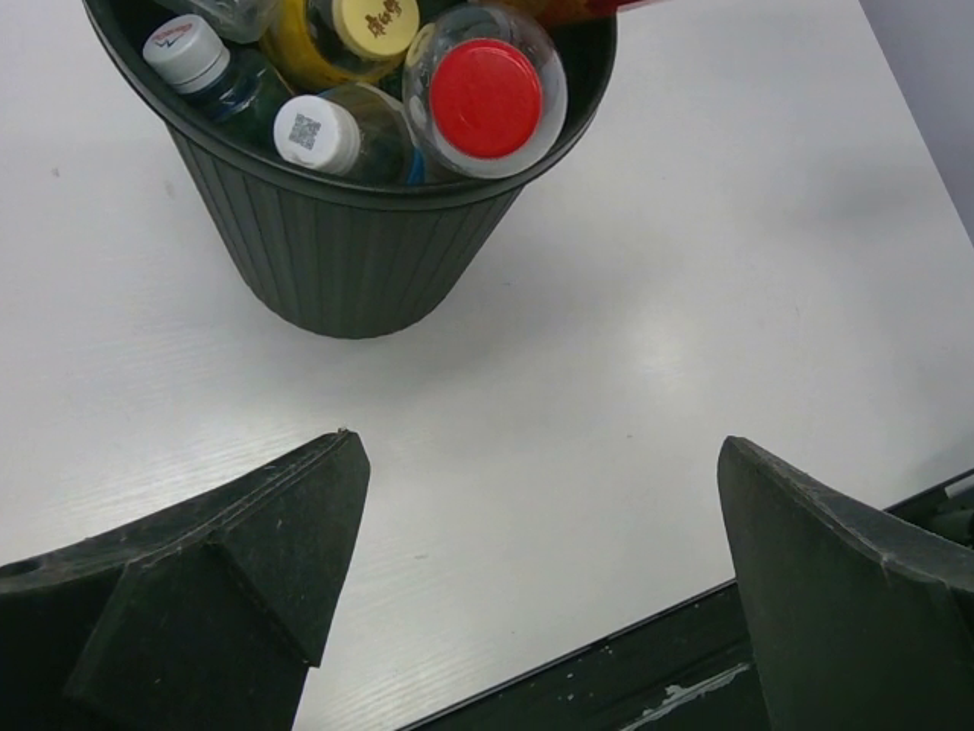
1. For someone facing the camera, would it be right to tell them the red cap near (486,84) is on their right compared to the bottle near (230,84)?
no
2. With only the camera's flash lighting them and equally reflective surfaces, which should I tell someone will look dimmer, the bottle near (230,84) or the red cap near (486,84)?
the bottle
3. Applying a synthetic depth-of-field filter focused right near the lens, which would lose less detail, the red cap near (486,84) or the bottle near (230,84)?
the red cap
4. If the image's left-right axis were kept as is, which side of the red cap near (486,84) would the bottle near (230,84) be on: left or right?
left
